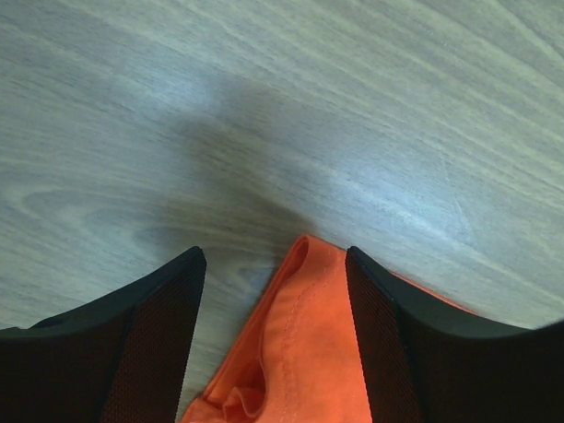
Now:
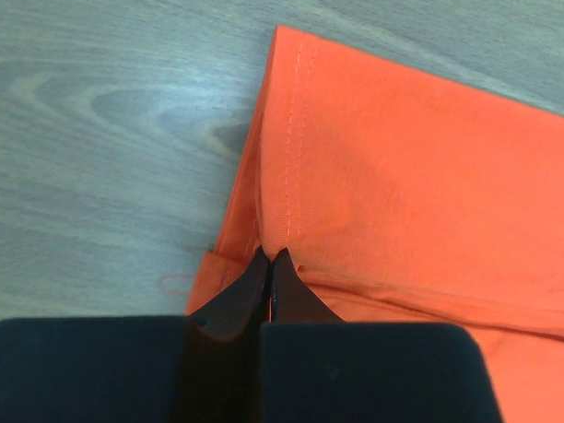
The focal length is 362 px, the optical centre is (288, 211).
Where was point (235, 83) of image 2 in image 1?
[265, 233]
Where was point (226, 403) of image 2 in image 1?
on the gripper
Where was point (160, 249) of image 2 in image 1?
hidden
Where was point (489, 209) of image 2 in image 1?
hidden
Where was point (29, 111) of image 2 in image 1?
[72, 233]
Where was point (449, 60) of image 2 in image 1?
[445, 236]
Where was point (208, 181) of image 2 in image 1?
[225, 310]
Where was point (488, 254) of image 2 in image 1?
hidden
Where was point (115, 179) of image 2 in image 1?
hidden
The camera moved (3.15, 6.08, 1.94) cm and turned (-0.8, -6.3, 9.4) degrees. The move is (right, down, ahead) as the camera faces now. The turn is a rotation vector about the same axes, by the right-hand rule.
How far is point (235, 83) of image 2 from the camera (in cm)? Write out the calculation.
In image 1: (265, 233)
Lens distortion: small
With the camera's turn undone = (265, 233) rotated by (0.8, 6.3, -9.4) degrees = (308, 228)
Shift in y = 228 − 83 = 145 px
Pixels from centre = 228 − 211 = 17 px
Depth = (focal length × move down − pixels from centre × move ahead) / shift = (362 × 6.08 − 17 × 1.94) / 145 = (2200.96 − 32.98) / 145 = 2167.98 / 145 = 15.0 cm
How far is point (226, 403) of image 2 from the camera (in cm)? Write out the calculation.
In image 1: it moves with the camera, so can't triangulate
Depth by eye ≈ 5.5 cm
